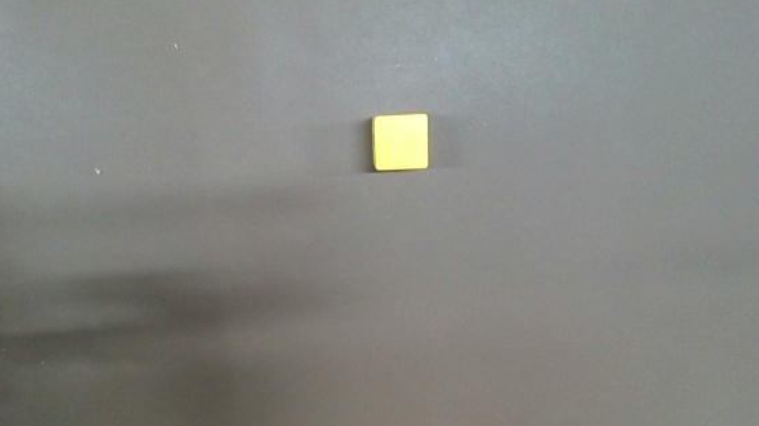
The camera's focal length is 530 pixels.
Prompt: Determine the physical width of the block. Tell me briefly.
Response: Edge to edge, the block spans 5.1 centimetres.

Prompt: the depth at the block? Use a full sentence.
Response: By my estimate, the block is 48.9 centimetres from the camera.

